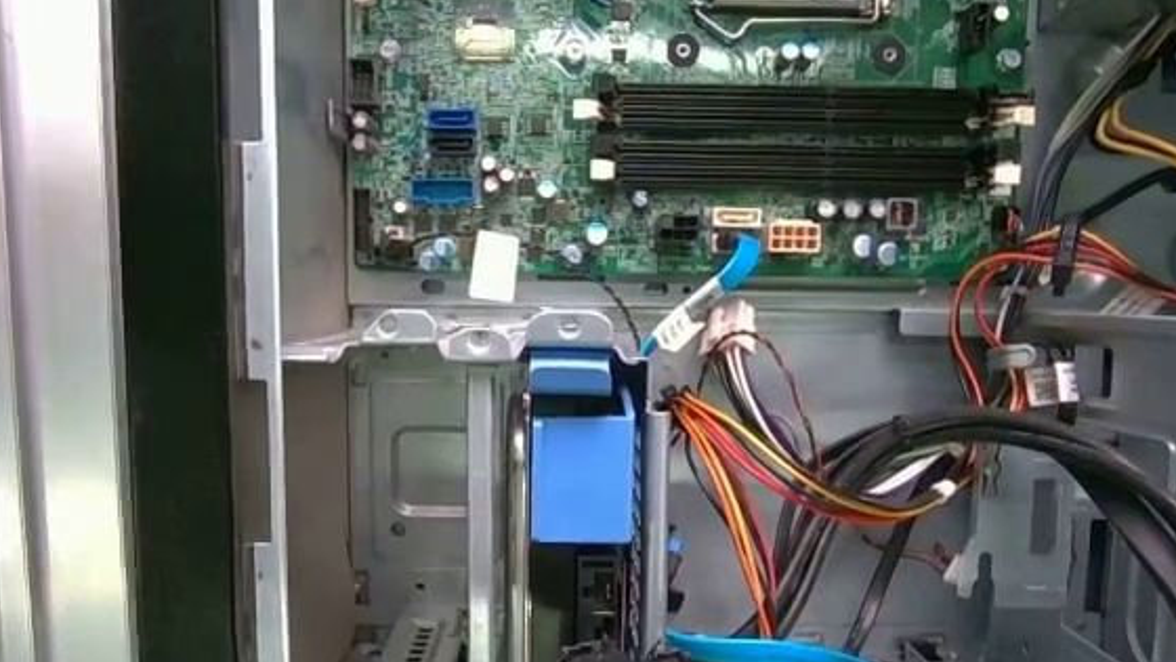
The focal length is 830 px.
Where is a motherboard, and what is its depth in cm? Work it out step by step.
Pixel: (628, 66)
Endpoints: (350, 67), (1026, 72)
Size in pixels = √((1026 - 350)² + (72 - 67)²) = 676 px
Actual size ≈ 25.0 cm
Depth = focal length · actual size / size in pixels = 830 · 25.0 / 676 = 30.7 cm
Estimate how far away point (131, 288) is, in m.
0.153
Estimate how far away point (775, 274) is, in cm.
31.5
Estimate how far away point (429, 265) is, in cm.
30.6
